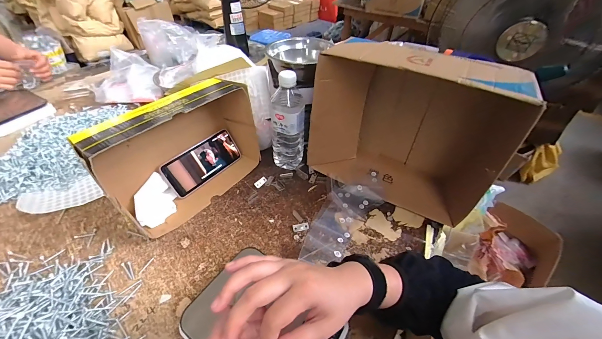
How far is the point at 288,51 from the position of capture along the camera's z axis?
0.562m

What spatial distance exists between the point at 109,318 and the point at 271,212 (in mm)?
283

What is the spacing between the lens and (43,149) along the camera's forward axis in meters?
0.553

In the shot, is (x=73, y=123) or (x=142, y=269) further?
(x=73, y=123)

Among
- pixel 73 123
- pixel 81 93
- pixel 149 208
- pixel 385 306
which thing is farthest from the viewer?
pixel 81 93

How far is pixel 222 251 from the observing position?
0.439 meters

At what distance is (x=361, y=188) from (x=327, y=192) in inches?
2.82

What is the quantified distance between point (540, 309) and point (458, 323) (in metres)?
0.080

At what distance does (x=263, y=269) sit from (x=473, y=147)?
39.9 centimetres

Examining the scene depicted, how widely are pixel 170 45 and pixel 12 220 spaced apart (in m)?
0.646

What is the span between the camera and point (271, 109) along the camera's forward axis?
526 millimetres

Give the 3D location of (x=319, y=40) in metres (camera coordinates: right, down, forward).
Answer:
(0.042, -0.285, 0.563)

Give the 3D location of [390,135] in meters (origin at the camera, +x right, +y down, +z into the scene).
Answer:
(0.199, -0.076, 0.569)

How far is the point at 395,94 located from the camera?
50.5cm

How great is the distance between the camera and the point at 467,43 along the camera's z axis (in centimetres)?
84.5

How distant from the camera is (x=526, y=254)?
1.314 metres

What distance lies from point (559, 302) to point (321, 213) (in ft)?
1.100

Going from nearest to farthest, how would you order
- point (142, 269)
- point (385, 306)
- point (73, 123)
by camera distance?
point (385, 306)
point (142, 269)
point (73, 123)

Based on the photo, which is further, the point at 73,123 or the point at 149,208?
the point at 73,123

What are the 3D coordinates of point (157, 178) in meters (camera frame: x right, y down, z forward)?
(-0.275, 0.018, 0.488)

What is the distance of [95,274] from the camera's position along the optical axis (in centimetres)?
40.2

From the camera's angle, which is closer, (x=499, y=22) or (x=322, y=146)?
(x=322, y=146)

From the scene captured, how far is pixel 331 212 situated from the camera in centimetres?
50.3
